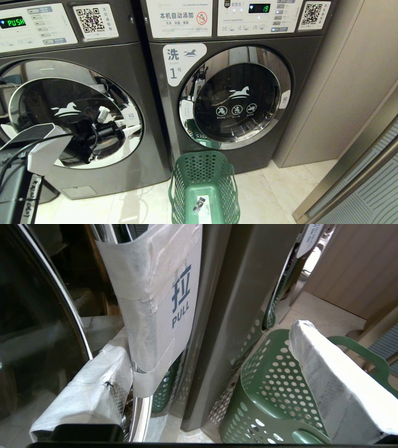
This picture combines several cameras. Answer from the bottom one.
From the lens, pixel (242, 239) is about 20 centimeters away.
Of pixel (209, 314) and pixel (239, 237), the shallower in depth is pixel (239, 237).
Measured from the camera, pixel (242, 263) is 21 centimeters away.
distance from pixel (209, 314) to pixel (242, 239) is roughly 9 centimeters
